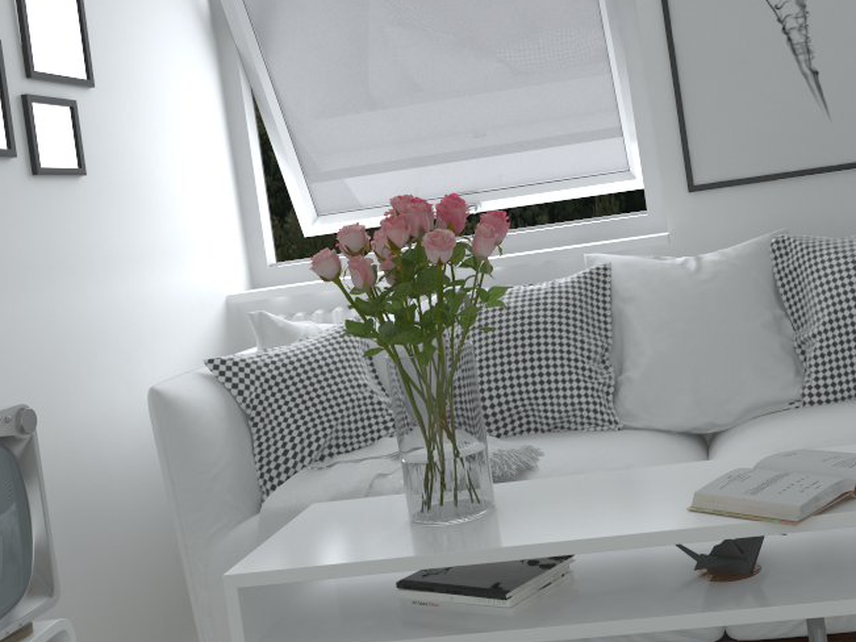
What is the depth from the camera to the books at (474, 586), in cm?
212.2
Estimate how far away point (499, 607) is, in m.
2.11
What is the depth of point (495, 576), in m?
2.12
